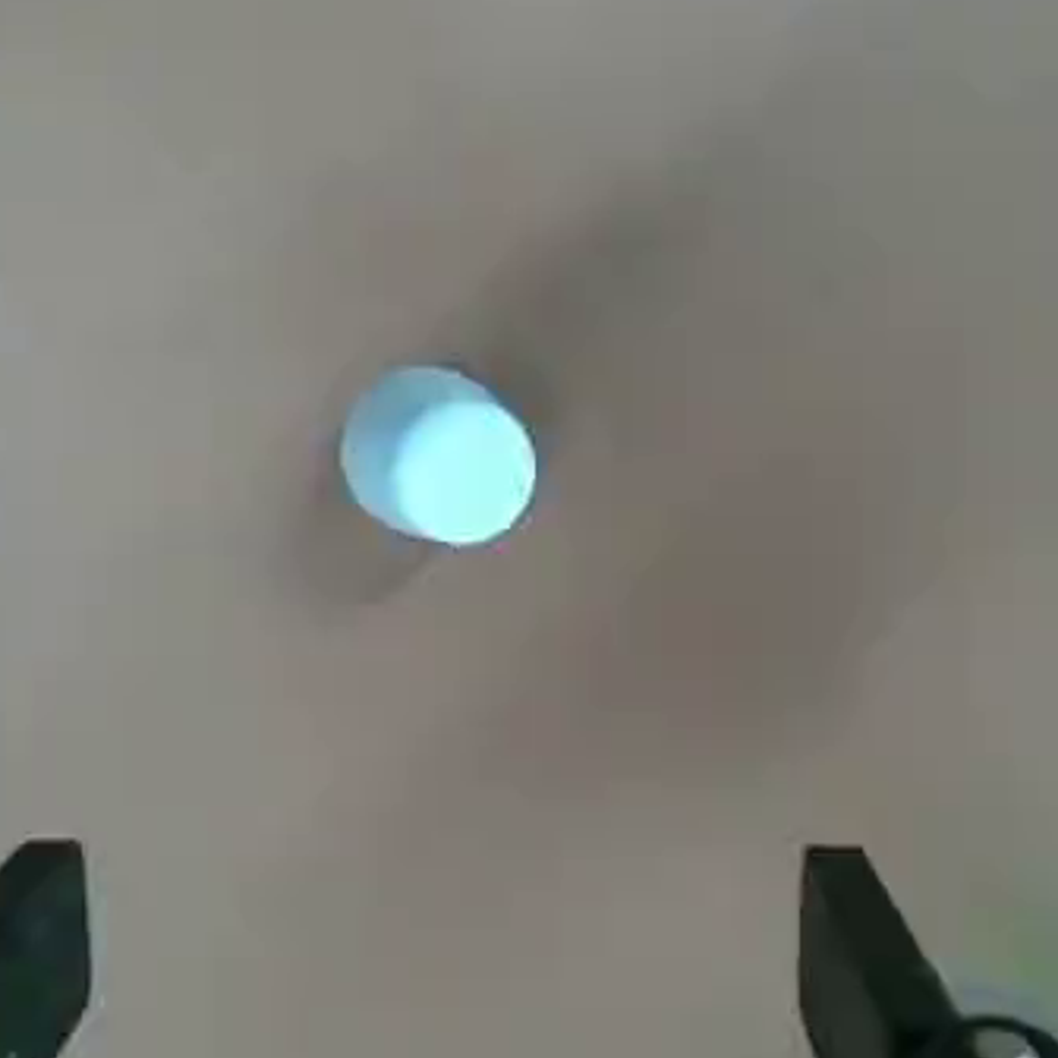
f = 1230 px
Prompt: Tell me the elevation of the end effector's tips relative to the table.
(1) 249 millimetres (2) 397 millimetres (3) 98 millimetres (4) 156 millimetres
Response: (2) 397 millimetres

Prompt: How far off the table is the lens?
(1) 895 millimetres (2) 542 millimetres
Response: (2) 542 millimetres

